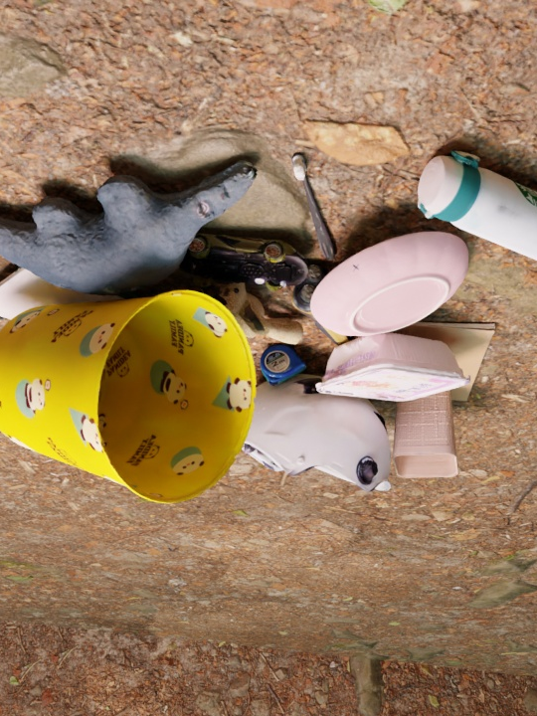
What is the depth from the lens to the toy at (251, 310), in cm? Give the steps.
Edges: (213, 286), (296, 344)
Actual span across the view ≈ 12.7 cm
Span in the image = √((296 - 213)² + (344 - 286)²) = 101 px
Focal length ≈ 910 px
Depth = focal length · actual span / span in the image = 910 · 12.7 / 101 = 114.4 cm
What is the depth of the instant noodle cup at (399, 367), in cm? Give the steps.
Edges: (326, 365), (466, 378)
Actual span across the view ≈ 18.2 cm
Span in the image = √((466 - 326)² + (378 - 365)²) = 141 px
Depth = focal length · actual span / span in the image = 910 · 18.2 / 141 = 117.5 cm
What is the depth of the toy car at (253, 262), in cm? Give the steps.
Edges: (186, 256), (309, 270)
Actual span across the view ≈ 14.4 cm
Span in the image = √((309 - 186)² + (270 - 256)²) = 124 px
Depth = focal length · actual span / span in the image = 910 · 14.4 / 124 = 105.7 cm
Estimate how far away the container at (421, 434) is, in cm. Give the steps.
Edges: (425, 397), (425, 477)
Actual span across the view ≈ 11.8 cm
Span in the image = 477 - 397 = 80 px
Depth = focal length · actual span / span in the image = 910 · 11.8 / 80 = 134.2 cm
